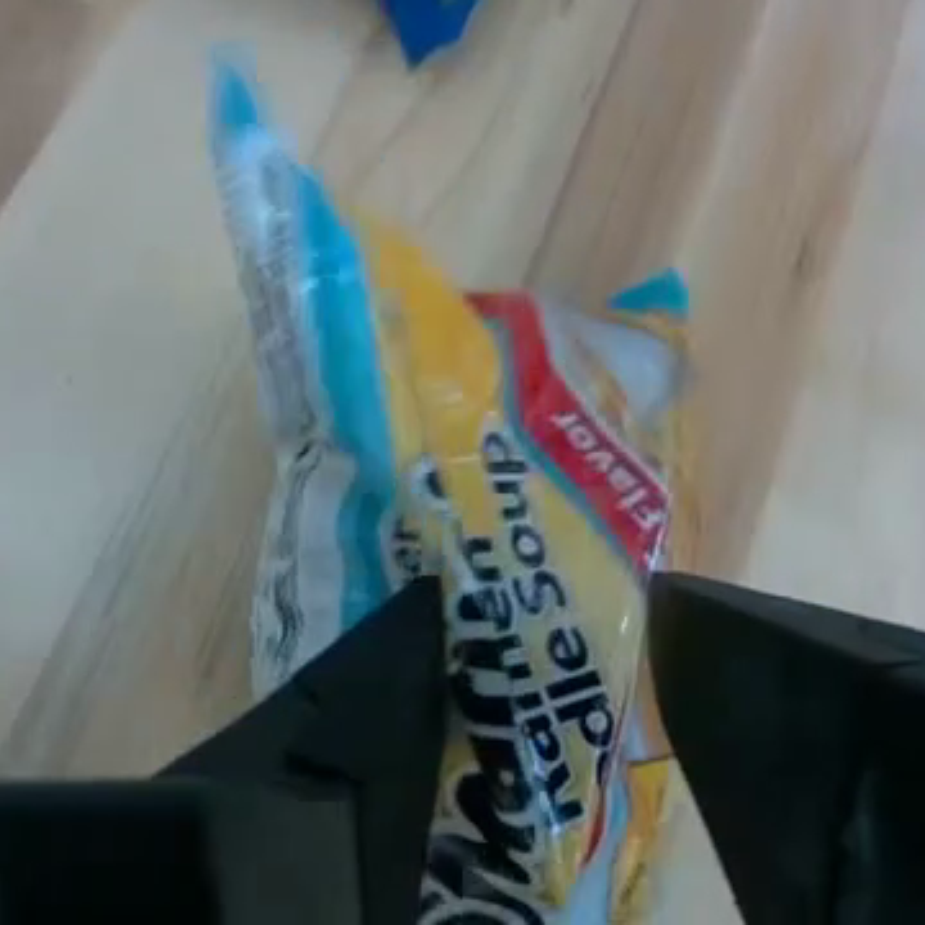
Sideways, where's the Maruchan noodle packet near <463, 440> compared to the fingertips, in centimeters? 1.1 to the left
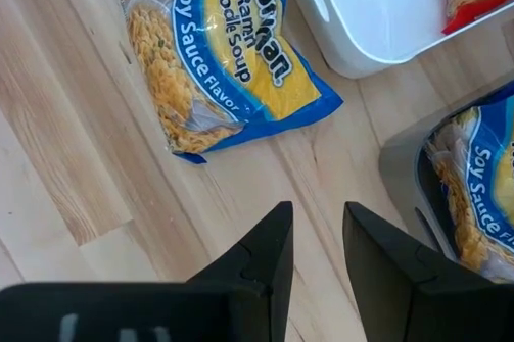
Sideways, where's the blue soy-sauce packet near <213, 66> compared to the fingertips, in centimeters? 5.3 to the left
